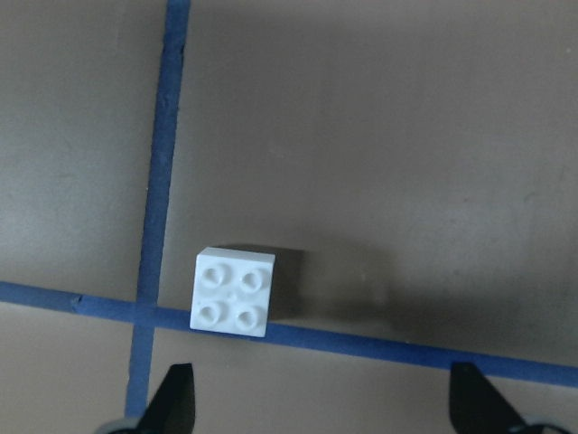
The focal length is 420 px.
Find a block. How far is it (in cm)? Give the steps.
Position in the image: (231, 289)
Edge pixels: (227, 332), (236, 251)
Apparent span = √((236 - 227)² + (332 - 251)²) = 81 px
Real span ≈ 3.5 cm
Depth = focal length × real span / apparent span = 420 × 3.5 / 81 = 18.1 cm
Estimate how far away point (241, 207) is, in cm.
19.3
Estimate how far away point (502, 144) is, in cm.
18.6
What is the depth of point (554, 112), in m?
0.184
